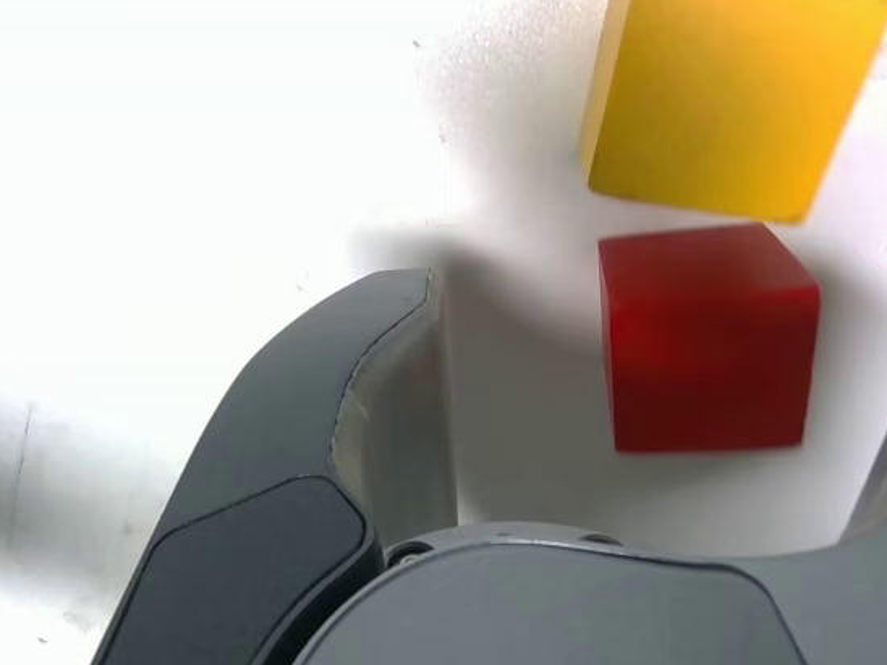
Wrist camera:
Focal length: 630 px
Which is farther out, the yellow cube @ (x=732, y=81) or the red cube @ (x=706, y=337)?
The red cube is deeper.
For a 0.02 meters opening, is the red cube @ (x=706, y=337) narrow enough?
No.
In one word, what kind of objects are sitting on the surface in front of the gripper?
Blocks
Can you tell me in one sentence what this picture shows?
A dark grey robot gripper is reaching over a pale surface, with a red block and a yellow block in front of it.
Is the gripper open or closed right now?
It's open.
